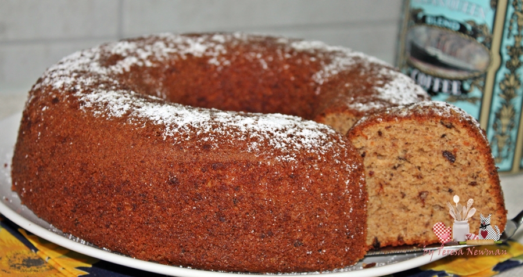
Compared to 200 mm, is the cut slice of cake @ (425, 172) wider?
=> Nope.
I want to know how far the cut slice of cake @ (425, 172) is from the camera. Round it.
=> It's 44 cm away.
